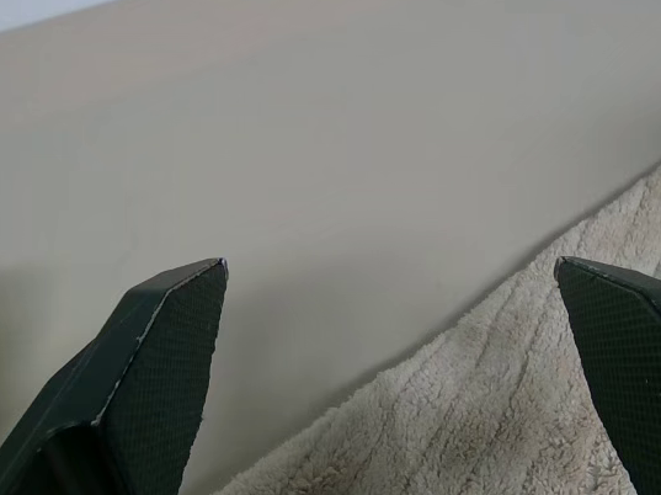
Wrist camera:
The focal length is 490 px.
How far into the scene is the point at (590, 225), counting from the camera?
17.6 centimeters
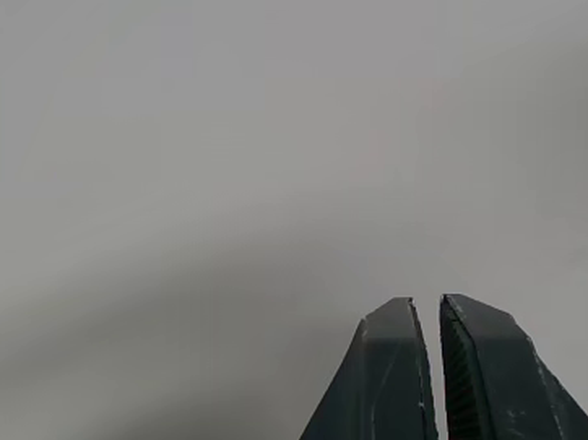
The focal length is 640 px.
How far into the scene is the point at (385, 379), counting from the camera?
7.2 centimeters
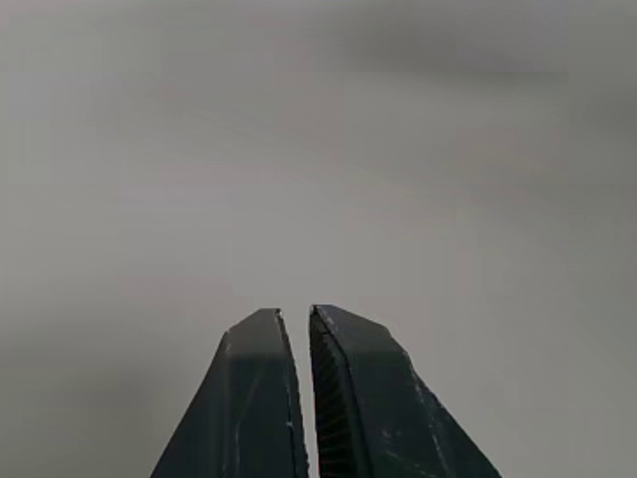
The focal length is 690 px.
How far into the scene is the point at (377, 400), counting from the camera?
7.2 centimeters
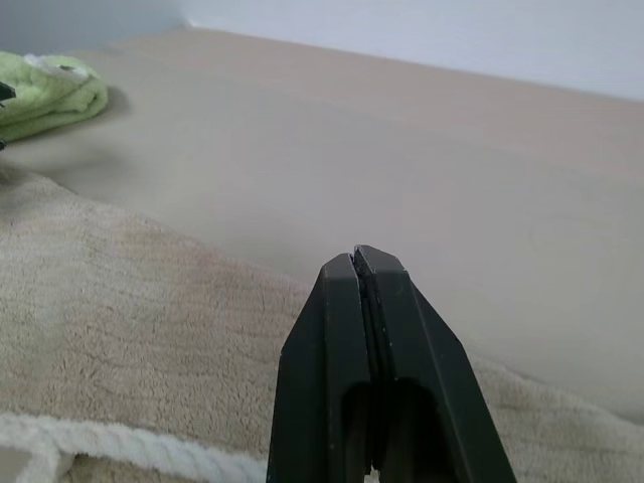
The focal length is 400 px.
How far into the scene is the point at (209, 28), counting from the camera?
72.3 centimeters
